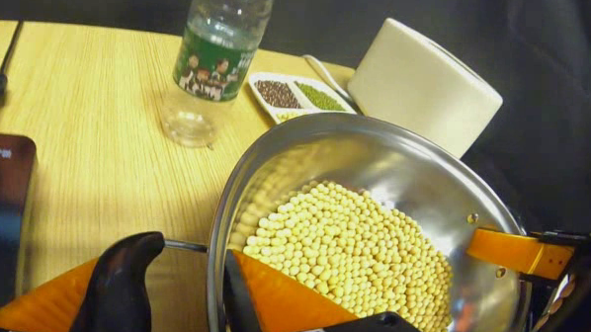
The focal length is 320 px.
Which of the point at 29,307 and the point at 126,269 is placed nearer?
the point at 29,307

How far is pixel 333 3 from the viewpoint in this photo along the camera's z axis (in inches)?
25.53

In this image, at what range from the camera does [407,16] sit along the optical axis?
805 mm

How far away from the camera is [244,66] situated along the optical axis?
24.6cm

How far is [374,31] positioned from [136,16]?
2.042 feet

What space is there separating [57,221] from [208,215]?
0.379 ft

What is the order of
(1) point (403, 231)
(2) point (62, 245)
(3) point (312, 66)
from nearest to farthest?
(2) point (62, 245) < (1) point (403, 231) < (3) point (312, 66)

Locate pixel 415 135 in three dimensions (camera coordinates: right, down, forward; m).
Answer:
(0.109, -0.024, 0.267)

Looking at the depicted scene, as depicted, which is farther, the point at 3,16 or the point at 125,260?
the point at 3,16

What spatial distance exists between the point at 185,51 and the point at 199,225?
15.9cm

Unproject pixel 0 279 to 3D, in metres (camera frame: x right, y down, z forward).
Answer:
(-0.114, 0.065, 0.084)

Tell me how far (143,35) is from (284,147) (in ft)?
1.259

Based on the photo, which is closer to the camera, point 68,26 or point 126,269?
point 126,269

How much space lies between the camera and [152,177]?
0.786ft

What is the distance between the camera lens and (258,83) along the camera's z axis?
1.408 ft

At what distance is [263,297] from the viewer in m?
0.107

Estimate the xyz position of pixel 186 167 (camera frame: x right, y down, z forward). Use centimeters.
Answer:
(-9.6, 0.2, 26.7)

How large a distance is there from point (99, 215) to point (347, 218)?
0.186 metres

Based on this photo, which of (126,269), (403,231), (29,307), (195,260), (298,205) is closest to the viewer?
(29,307)

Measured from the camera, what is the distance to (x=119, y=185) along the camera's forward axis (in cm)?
21.6

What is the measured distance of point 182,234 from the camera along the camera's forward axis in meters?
0.218

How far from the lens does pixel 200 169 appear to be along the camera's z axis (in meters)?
0.274

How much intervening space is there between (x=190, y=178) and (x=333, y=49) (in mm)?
651
